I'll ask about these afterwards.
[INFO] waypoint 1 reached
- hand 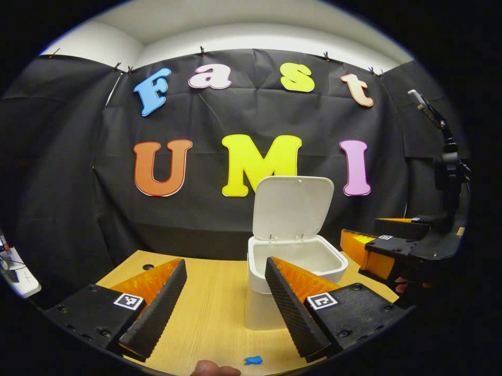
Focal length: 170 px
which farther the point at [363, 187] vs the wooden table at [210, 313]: The point at [363, 187]
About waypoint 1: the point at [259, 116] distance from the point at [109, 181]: 33.2 in
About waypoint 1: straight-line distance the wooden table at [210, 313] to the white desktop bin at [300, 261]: 12.2 in
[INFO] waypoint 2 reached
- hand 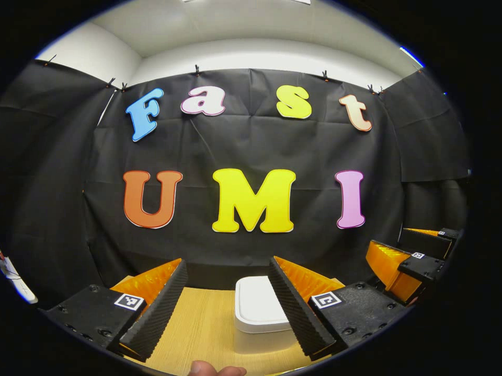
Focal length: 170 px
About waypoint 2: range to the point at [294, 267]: 4.6 in
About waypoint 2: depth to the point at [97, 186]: 23.1 in
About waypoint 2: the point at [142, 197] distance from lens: 25.0 in
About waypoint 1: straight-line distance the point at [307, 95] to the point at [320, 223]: 27.7 in
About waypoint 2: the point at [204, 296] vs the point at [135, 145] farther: The point at [135, 145]
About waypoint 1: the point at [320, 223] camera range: 15.9 in
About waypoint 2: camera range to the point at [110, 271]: 22.1 in
